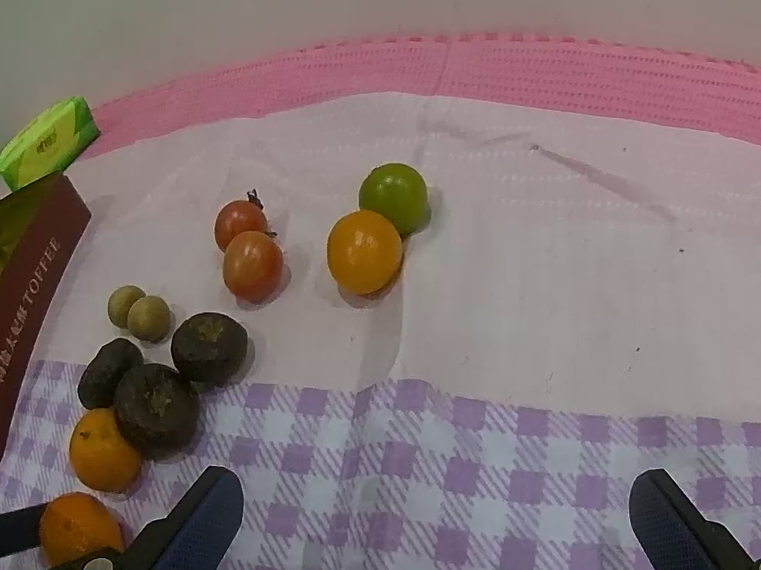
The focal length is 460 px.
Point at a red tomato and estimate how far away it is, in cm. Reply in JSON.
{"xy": [252, 265], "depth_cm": 20.8}
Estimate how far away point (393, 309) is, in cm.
20.7
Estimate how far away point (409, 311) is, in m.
0.199
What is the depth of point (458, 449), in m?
0.168
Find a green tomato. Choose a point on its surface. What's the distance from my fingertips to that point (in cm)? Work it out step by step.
Where the fingertips would meet: at (438, 464), depth ≈ 12.9 cm
Green tomato: at (393, 190), depth ≈ 21.7 cm
Forward = object depth - fingertip depth = 21.7 - 12.9 = 8.8 cm
Right of the fingertips ≈ -2.1 cm
Down from the fingertips ≈ -10.9 cm
Total distance = sqrt(forward^2 + right^2 + down^2) = sqrt(8.8^2 + (-2.1)^2 + (-10.9)^2) = 14.2 cm
